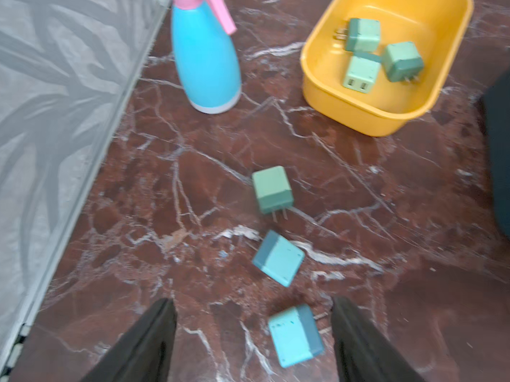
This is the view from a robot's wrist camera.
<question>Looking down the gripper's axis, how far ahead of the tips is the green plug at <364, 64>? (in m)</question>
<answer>Approx. 0.302 meters.</answer>
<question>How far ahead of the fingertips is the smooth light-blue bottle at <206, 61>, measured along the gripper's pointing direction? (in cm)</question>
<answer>Around 24.5 centimeters forward.</answer>
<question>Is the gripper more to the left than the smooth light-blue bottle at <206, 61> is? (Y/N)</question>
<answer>N</answer>
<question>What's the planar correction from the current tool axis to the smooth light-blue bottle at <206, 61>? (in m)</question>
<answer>Go 0.052 meters left and 0.069 meters up.</answer>
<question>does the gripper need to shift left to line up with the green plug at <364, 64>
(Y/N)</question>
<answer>N</answer>
